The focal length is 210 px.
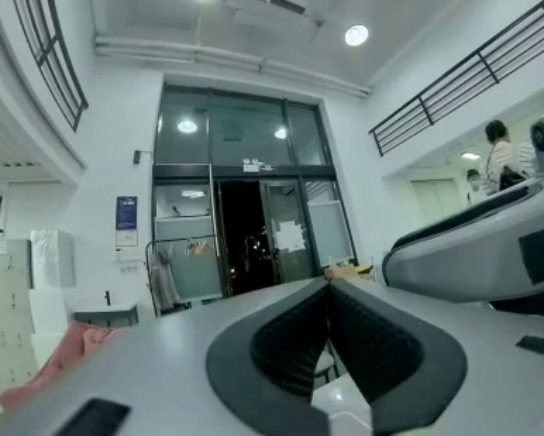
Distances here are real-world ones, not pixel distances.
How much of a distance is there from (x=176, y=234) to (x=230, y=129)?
7.105 feet

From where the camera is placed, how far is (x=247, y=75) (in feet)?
12.79

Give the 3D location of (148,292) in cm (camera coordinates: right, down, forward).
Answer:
(-163.8, 100.7, 275.7)

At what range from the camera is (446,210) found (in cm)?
536.7

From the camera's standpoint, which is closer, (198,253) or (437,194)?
(198,253)

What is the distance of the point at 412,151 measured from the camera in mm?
3729

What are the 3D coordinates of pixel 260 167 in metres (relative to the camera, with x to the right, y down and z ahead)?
(-0.242, -0.936, 3.936)

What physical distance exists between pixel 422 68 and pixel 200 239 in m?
5.50

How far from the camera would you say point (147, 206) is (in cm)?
296.5

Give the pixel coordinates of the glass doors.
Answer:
(244, 232)

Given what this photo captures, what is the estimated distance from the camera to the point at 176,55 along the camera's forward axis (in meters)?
3.15

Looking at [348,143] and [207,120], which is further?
[348,143]

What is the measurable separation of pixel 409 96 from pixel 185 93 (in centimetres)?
480.1

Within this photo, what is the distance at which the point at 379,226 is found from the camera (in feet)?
14.03

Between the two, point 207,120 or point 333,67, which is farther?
point 333,67

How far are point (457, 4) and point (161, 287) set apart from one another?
7374 mm

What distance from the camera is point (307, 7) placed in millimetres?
2758

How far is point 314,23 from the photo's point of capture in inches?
135.30
